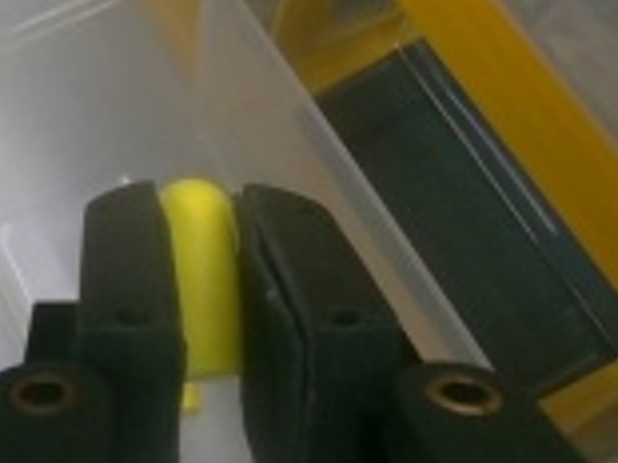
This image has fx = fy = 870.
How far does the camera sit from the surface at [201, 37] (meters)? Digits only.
0.195
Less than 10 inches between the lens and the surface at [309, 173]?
Yep.
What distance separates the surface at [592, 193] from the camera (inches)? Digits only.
6.1
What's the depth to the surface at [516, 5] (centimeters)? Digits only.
15.6
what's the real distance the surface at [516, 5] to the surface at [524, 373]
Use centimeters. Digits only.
12.3
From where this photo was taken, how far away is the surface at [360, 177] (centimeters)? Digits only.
16.5
